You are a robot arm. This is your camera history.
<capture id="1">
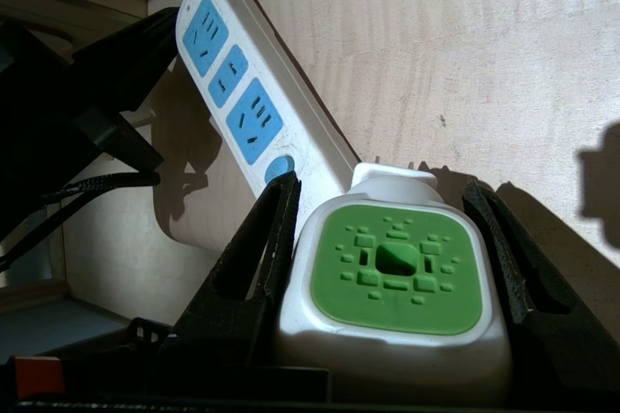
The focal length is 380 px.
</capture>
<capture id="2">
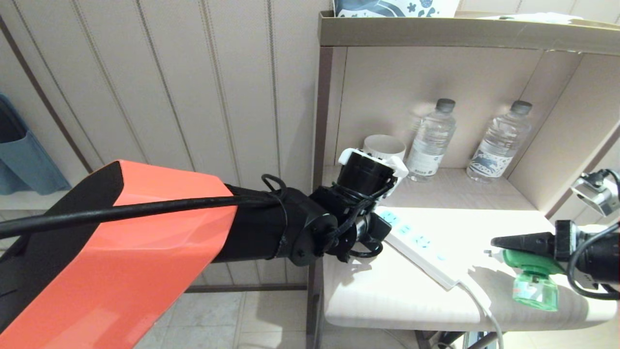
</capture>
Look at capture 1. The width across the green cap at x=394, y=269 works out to 35 mm.
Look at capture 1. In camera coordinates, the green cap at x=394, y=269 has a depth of 84 mm.
